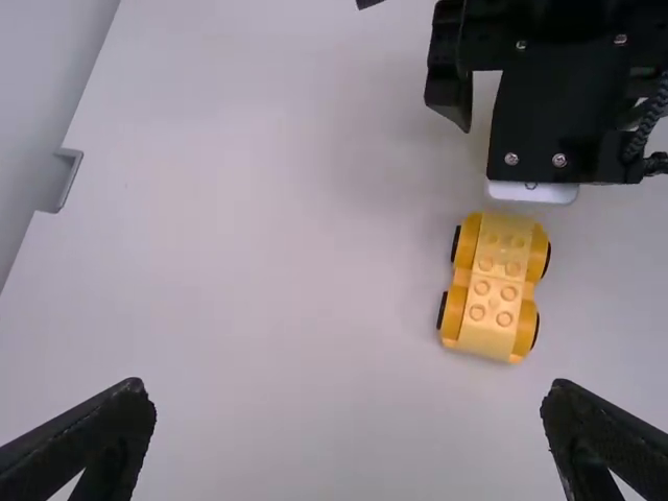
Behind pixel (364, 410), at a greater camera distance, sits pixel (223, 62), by 4.0 inches.
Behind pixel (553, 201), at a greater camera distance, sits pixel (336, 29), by 7.3 inches.
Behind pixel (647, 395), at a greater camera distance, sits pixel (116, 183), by 4.7 inches.
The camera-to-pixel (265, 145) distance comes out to 13.8 inches.
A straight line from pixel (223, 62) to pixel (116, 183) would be 6.0 inches long.
